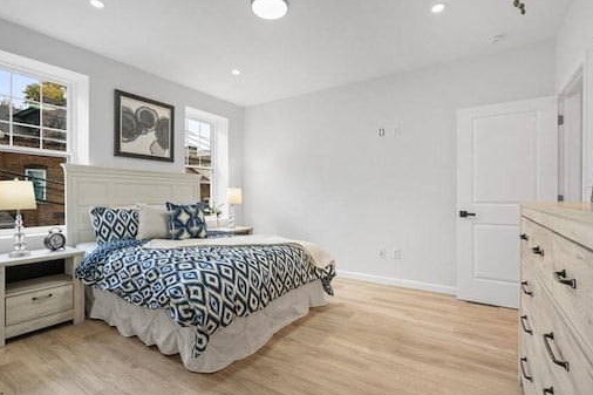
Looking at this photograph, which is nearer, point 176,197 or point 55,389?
point 55,389

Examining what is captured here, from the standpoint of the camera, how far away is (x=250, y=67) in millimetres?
3540

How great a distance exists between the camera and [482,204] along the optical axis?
3132 mm

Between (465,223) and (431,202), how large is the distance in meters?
0.44

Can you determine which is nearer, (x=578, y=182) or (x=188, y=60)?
(x=578, y=182)

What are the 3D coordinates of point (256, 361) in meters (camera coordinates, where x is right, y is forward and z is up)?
(-0.27, 2.02, -1.11)

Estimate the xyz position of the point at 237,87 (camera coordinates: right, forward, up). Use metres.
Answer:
(-0.82, 4.18, 1.52)

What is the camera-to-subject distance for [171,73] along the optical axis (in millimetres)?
3694

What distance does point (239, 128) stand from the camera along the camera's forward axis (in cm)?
502

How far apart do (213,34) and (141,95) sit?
138cm

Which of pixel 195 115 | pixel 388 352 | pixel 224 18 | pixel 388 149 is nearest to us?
pixel 388 352

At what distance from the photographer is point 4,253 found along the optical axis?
256 cm

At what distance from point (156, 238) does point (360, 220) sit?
2.47m

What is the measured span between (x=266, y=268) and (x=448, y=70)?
9.87 ft

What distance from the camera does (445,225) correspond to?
3448 millimetres

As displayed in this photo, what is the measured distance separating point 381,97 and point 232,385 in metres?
3.47

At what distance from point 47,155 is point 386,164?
12.3ft

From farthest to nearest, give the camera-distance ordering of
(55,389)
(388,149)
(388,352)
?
(388,149) → (388,352) → (55,389)

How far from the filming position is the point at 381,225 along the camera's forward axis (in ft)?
12.6

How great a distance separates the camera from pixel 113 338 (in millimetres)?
2302

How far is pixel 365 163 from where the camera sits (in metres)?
3.96

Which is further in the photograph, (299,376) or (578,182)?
(578,182)

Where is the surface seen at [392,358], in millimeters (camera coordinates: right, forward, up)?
(659, 2079, -1112)
